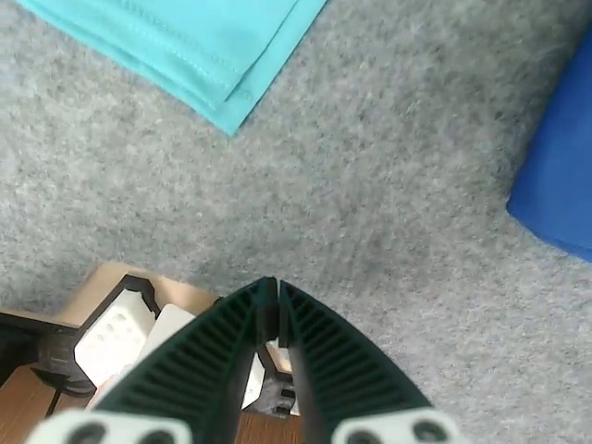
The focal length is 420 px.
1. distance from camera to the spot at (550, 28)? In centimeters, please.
The camera is 15.7 cm from the spot at (550, 28).
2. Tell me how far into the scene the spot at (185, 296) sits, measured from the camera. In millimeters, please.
234 mm.
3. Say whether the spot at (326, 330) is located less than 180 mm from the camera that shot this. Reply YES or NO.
YES
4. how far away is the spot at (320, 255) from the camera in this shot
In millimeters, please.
It's roughly 214 mm from the lens.
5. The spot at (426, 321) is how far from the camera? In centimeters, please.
Looks like 23.0 cm.
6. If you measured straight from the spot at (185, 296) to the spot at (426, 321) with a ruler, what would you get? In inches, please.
It comes to 5.3 in.
